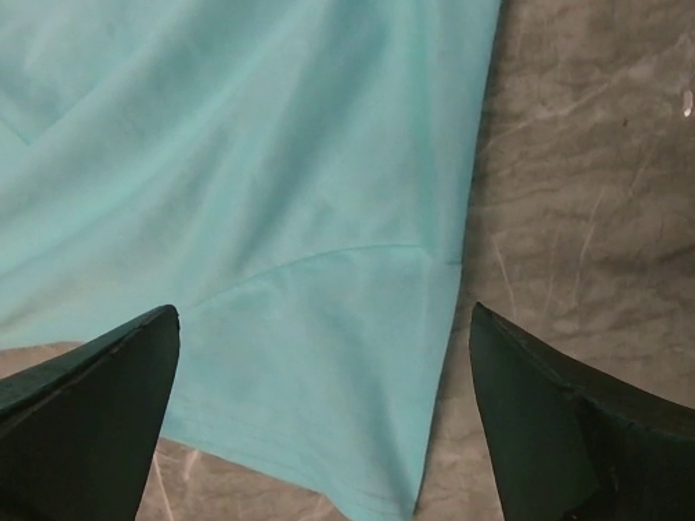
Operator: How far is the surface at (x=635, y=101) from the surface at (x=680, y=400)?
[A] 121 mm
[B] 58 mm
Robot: A
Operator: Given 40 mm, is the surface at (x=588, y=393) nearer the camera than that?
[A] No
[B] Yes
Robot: A
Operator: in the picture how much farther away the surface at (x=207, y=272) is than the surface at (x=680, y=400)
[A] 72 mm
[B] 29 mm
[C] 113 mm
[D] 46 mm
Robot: D
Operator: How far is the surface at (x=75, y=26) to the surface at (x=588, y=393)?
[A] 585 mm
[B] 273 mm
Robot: B
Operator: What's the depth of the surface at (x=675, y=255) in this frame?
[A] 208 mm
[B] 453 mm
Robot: A
